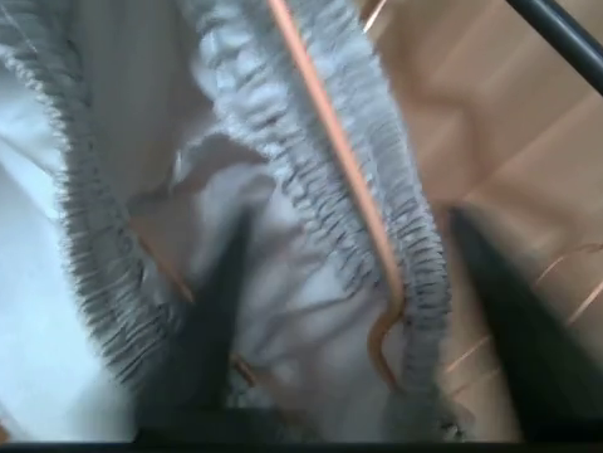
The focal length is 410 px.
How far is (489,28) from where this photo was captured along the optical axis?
18.72 inches

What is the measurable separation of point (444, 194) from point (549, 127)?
16.8 centimetres

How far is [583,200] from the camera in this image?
1.620 ft

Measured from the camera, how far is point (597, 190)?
47.8cm

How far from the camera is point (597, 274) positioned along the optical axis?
1.720 ft

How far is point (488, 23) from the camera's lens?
472 millimetres

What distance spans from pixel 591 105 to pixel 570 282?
250 mm

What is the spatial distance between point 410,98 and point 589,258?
0.327 metres

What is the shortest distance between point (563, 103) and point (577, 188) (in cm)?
11.0

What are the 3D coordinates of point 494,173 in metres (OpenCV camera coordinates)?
(0.262, -0.073, 0.536)

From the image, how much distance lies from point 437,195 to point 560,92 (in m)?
0.210

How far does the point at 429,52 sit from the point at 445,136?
0.378 feet

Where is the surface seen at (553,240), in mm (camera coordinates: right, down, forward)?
(348, 20, 539)

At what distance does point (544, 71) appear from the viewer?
1.502 feet

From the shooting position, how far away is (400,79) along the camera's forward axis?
569 millimetres

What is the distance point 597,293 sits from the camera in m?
0.536

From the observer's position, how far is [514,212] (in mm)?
550

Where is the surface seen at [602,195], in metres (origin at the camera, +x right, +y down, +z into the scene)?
(0.372, -0.038, 0.478)
